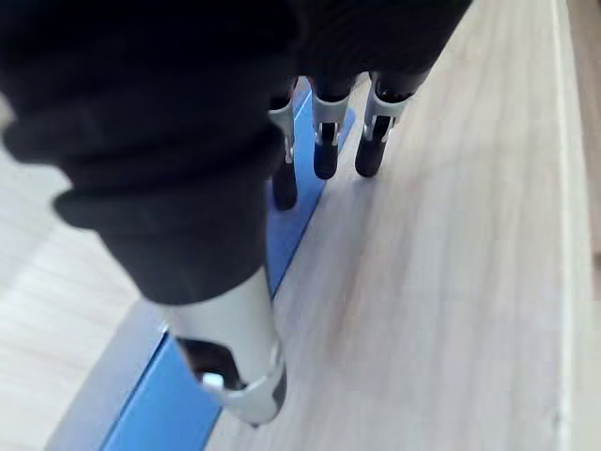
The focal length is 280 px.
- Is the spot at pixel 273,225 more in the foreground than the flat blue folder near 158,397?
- No
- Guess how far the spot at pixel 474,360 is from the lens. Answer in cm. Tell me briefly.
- The distance from the camera to the spot at pixel 474,360 is 8.3 cm.
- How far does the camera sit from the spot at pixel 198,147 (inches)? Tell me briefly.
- In camera coordinates, the spot at pixel 198,147 has a depth of 1.8 in.
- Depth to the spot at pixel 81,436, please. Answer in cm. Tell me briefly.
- Relative to the camera, the spot at pixel 81,436 sits at a depth of 14.0 cm.
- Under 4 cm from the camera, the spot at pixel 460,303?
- No
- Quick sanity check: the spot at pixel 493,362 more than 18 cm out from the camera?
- No
